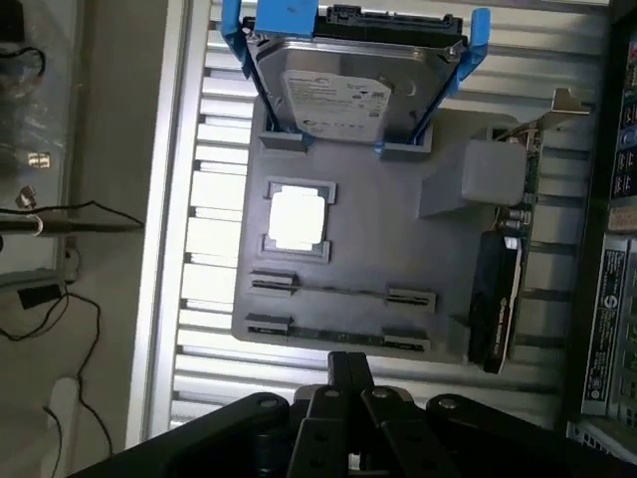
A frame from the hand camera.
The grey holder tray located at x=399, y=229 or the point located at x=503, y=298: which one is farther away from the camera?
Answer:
The grey holder tray is the farther one.
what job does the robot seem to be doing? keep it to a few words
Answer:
handling computer parts in a holder
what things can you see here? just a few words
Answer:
hard drive, processor, memory sticks, expansion card, grey holder, black gripper, cables
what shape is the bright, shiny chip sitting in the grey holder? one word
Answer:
square
